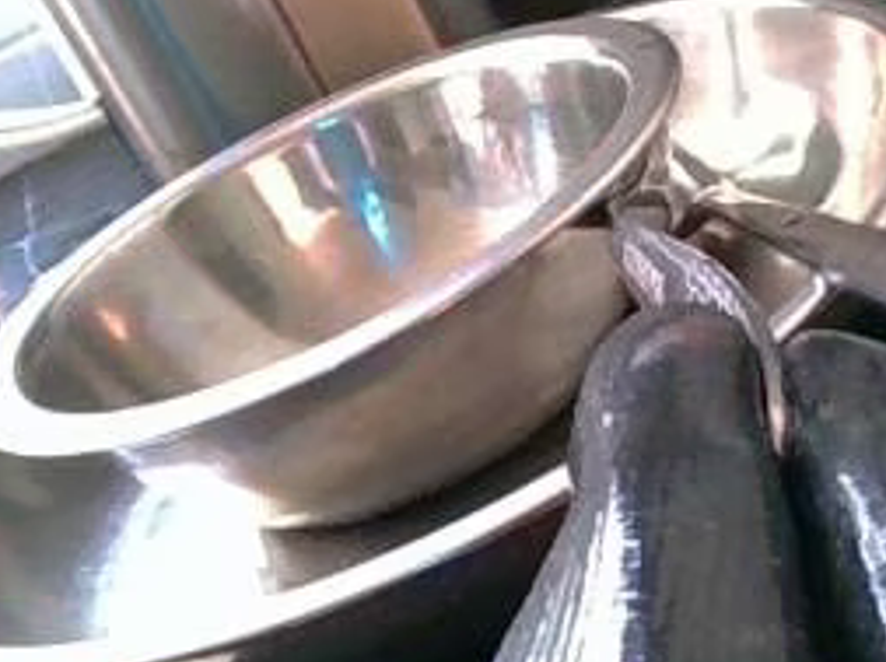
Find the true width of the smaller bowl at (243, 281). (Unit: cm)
8.7 cm
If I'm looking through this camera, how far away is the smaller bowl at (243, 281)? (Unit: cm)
24.8 cm
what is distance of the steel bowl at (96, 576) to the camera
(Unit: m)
0.230 m
